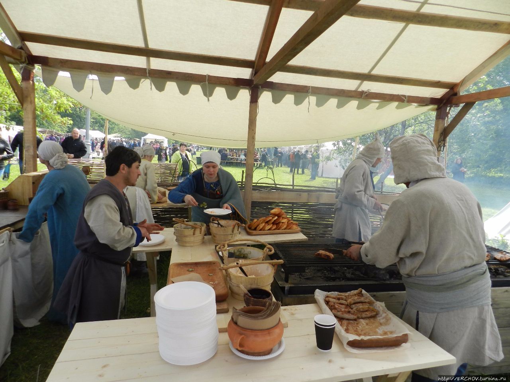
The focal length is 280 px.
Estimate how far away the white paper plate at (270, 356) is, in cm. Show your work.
Opposite edges: (230, 350), (285, 347)
Physical span ≈ 27.5 cm
Span in the image = sqrt((285 - 230)^2 + (350 - 347)^2) = 55 px
Distance from the camera = focal length * physical span / span in the image = 280 * 27.5 / 55 = 140.0 cm
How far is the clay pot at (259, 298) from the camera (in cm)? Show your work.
Opposite edges: (243, 297), (272, 297)
Physical span ≈ 16.5 cm
Span in the image = 272 - 243 = 29 px
Distance from the camera = focal length * physical span / span in the image = 280 * 16.5 / 29 = 159.3 cm
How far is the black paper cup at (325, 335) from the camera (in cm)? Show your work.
Opposite edges: (326, 314), (320, 350)
Physical span ≈ 19.3 cm
Span in the image = sqrt((326 - 320)^2 + (350 - 314)^2) = 36 px
Distance from the camera = focal length * physical span / span in the image = 280 * 19.3 / 36 = 150.1 cm
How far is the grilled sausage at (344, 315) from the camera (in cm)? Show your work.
Opposite edges: (332, 313), (357, 318)
Physical span ≈ 16.5 cm
Span in the image = sqrt((357 - 332)^2 + (318 - 313)^2) = 25 px
Distance from the camera = focal length * physical span / span in the image = 280 * 16.5 / 25 = 184.8 cm
